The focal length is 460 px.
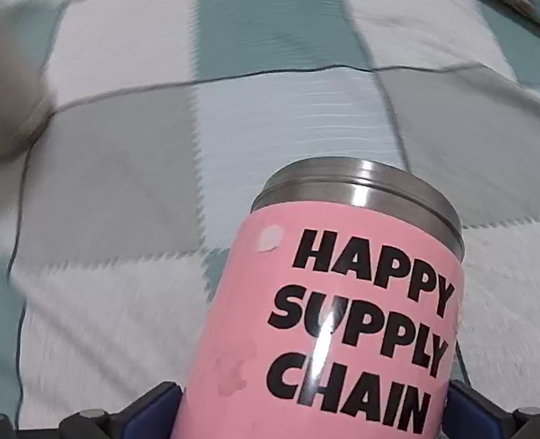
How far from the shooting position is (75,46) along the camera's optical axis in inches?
10.48

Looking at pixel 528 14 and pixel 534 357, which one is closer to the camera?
pixel 534 357

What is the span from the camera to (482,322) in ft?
0.60

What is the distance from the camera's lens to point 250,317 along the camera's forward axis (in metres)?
0.11

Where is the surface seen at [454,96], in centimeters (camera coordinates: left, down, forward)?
(-10.2, -7.3, 24.1)

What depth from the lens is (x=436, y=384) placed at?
108 mm

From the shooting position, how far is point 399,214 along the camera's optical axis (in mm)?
119

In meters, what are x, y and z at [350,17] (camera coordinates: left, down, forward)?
(-0.048, -0.130, 0.272)

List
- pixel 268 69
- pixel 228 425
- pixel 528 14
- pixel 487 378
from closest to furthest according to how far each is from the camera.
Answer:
pixel 228 425 < pixel 487 378 < pixel 268 69 < pixel 528 14

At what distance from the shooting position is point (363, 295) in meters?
0.11

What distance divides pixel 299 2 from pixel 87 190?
0.578 feet

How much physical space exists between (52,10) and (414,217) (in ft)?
0.98

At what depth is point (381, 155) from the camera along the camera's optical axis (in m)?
0.22

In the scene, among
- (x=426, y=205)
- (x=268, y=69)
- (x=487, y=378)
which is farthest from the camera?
(x=268, y=69)

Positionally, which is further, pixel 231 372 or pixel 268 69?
pixel 268 69

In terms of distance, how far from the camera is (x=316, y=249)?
11.5 centimetres

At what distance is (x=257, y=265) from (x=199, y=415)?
0.04m

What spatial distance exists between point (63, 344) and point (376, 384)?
0.14m

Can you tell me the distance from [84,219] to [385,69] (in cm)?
18.1

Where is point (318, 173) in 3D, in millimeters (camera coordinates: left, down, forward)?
(-13, -13, 129)

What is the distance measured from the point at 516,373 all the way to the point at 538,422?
0.10 m

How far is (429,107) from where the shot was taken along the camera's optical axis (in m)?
0.24

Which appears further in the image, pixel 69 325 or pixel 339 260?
pixel 69 325
